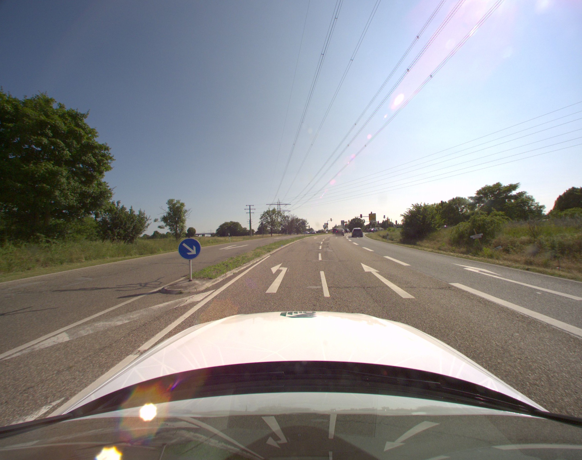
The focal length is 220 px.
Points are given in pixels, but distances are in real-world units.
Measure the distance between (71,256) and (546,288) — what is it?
1952cm

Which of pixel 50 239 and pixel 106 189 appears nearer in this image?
pixel 50 239

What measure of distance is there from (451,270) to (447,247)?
32.2 feet

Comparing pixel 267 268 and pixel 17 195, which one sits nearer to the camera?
pixel 267 268

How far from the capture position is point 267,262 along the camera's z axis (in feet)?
33.8

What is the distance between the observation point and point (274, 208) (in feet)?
180

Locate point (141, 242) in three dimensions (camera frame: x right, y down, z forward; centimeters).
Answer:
(-1318, 116, 1864)

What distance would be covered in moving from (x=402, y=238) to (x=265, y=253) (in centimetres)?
1913

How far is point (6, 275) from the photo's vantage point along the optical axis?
842cm

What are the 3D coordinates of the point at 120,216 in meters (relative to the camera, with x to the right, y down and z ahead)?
(-13.71, -0.93, 17.05)

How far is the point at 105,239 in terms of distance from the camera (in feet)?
53.2

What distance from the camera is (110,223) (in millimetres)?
16714

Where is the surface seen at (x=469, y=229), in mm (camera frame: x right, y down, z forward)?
(12851, 45, 16045)

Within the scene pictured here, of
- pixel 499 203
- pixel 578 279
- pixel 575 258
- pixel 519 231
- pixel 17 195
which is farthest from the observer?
pixel 499 203

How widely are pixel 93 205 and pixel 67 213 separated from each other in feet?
5.44

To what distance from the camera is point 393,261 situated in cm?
984

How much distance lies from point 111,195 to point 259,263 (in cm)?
1139

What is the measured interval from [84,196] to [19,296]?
32.5ft

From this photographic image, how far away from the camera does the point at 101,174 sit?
1392cm

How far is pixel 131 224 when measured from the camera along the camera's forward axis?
1773 cm

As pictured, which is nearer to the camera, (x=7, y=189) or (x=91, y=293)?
(x=91, y=293)

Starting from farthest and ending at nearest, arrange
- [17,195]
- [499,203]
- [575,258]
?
[499,203]
[17,195]
[575,258]

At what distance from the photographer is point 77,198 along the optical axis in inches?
488
